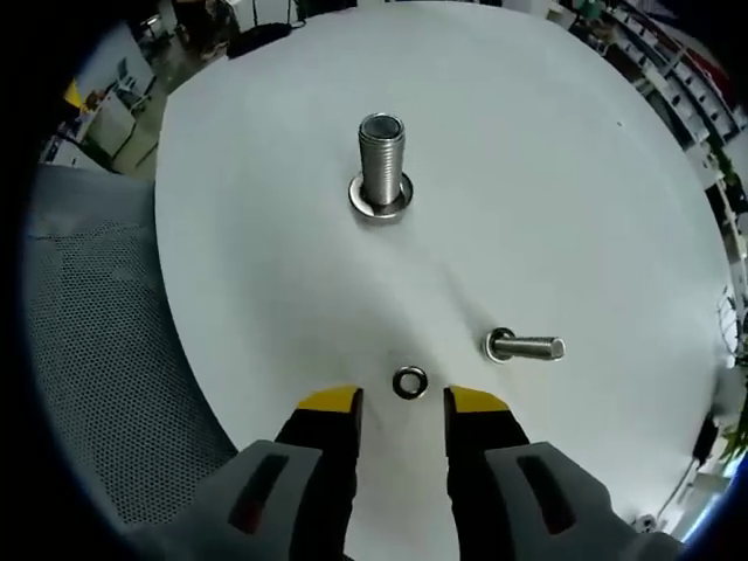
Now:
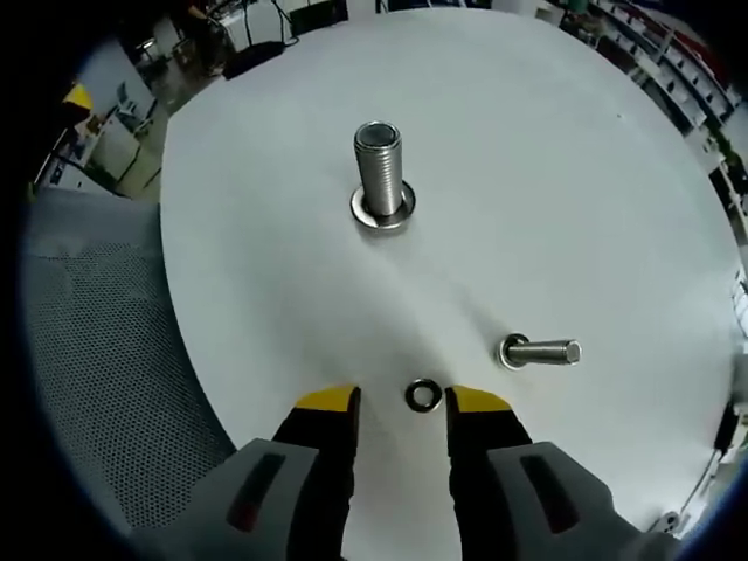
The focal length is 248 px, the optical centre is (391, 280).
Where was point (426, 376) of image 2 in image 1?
[413, 365]
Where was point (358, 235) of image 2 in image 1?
[354, 223]
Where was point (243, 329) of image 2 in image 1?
[236, 312]
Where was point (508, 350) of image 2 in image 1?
[494, 343]
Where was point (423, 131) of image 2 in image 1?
[424, 123]
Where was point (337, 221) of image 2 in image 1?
[333, 209]
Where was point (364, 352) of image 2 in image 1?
[355, 339]
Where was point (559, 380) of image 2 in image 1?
[543, 376]
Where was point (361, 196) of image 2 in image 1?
[360, 185]
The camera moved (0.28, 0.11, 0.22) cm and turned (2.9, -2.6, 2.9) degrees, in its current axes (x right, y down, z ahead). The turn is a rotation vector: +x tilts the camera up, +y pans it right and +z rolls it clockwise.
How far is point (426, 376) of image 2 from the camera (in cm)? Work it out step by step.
In image 1: (413, 365)
Lens distortion: small
With the camera's turn undone = (413, 365) rotated by (-2.9, 2.6, -2.9) degrees = (430, 378)
Parallax in x = 430 - 426 = 4 px, too small to triangulate
Estimated depth ≈ 12.5 cm
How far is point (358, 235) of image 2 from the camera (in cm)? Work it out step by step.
In image 1: (354, 223)
Lens distortion: small
With the camera's turn undone = (354, 223) rotated by (-2.9, 2.6, -2.9) degrees = (363, 238)
Parallax in x = 363 - 358 = 5 px, too small to triangulate
Estimated depth ≈ 14.6 cm
